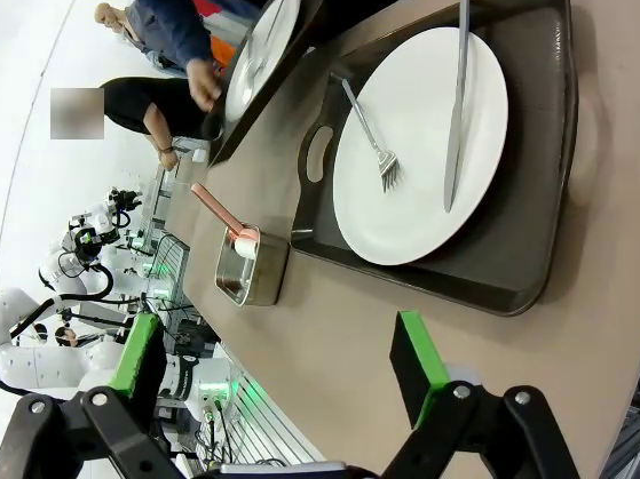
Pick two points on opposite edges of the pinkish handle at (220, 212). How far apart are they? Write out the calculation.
Physical span ~ 11.0 cm
Edge pixels: (193, 184), (240, 232)
Apparent span = sqrt((240 - 193)**2 + (232 - 184)**2) = 67 px
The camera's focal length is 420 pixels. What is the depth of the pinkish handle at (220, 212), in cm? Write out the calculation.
Distance = focal length * physical span / apparent span = 420 * 11.0 / 67 = 69.0 cm
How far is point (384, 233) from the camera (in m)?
0.426
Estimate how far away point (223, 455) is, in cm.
100.5
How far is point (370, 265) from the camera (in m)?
0.436
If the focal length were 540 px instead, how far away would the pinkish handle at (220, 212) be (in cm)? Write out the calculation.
Distance = focal length * physical span / apparent span = 540 * 11.0 / 67 = 88.7 cm
